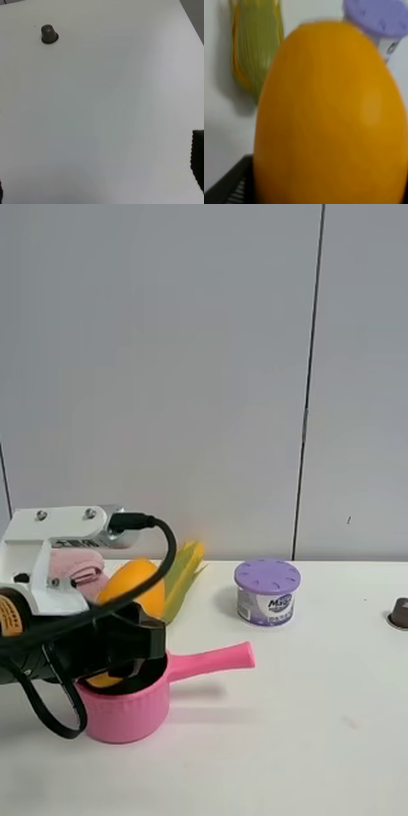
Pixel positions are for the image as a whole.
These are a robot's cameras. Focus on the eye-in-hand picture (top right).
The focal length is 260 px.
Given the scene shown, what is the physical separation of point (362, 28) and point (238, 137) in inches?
5.57

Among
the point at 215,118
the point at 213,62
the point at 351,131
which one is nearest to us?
the point at 351,131

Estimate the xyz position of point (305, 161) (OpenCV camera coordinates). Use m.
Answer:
(0.000, 0.018, 0.077)

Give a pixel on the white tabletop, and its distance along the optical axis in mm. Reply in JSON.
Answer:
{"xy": [207, 128], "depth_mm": 185}

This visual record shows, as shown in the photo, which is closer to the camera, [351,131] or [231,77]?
[351,131]

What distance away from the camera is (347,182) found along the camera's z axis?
7.7cm

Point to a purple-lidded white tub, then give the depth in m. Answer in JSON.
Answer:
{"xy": [381, 19], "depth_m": 0.237}

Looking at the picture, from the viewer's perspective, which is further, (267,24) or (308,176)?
(267,24)

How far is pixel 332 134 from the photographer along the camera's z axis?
0.246 feet

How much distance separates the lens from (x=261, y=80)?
0.187m

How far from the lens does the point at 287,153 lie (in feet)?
0.261

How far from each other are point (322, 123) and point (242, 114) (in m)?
0.133

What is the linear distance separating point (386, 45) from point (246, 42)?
12.8 cm

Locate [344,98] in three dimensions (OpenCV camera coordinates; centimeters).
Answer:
(1.1, -0.1, 7.5)

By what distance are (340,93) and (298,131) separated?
0.017 metres

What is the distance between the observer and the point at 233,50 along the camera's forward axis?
20.7 centimetres

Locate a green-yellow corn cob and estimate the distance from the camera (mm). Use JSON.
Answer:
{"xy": [255, 47], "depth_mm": 193}

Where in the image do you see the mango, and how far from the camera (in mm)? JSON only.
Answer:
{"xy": [330, 119], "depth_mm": 75}

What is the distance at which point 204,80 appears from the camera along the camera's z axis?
0.691 feet

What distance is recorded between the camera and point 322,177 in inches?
3.02

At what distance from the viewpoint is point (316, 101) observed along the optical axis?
0.076 meters
